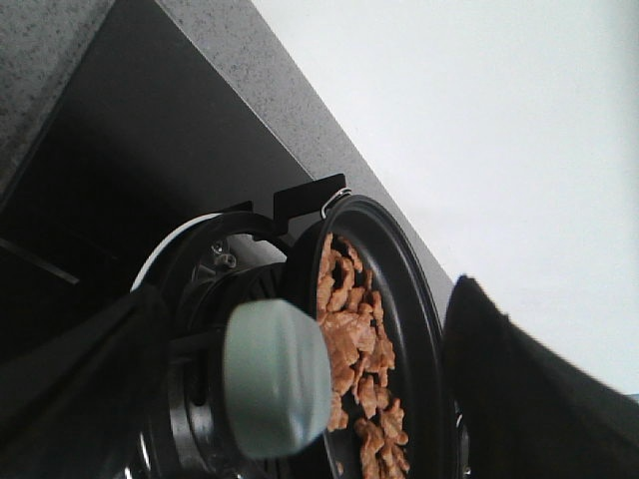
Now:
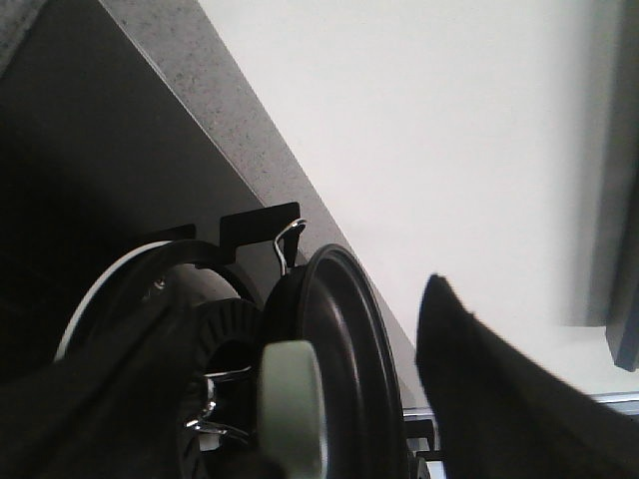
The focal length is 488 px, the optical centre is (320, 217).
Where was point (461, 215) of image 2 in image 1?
[529, 192]
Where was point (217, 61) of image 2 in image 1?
[270, 53]
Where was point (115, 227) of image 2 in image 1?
[177, 199]
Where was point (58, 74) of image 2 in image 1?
[123, 68]
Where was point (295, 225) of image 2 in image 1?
[340, 194]
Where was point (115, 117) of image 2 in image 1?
[175, 104]
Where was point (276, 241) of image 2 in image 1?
[323, 211]
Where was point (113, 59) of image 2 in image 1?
[172, 54]
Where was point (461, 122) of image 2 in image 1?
[519, 93]
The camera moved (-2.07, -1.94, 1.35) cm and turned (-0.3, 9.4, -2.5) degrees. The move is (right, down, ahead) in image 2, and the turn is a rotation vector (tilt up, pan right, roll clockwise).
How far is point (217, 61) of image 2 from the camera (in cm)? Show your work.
Same point in image 1: (270, 53)
Lens distortion: small
Corrected for the turn = (270, 53) rotated by (0.3, -9.4, 2.5) degrees = (194, 41)
Disparity in x = 194 - 217 = -23 px
Pixels from centre = 194 - 320 = -126 px
Depth = (focal length * move right - pixels from centre * move ahead) / disparity = (488 * (-2.07) - (-126) * 1.35) / (-23) = (-1010.16 - (-170.1)) / (-23) = -840.06 / (-23) = 36.5 cm
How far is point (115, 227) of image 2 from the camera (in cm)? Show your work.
Same point in image 1: (177, 199)
Lens distortion: small
Corrected for the turn = (177, 199) rotated by (0.3, -9.4, 2.5) degrees = (86, 187)
Disparity in y = 187 - 227 = -40 px
Pixels from centre = 187 - 217 = -30 px
Depth = (focal length * move down - pixels from centre * move ahead) / disparity = (488 * (-1.94) - (-30) * 1.35) / (-40) = (-946.72 - (-40.5)) / (-40) = -906.22 / (-40) = 22.7 cm
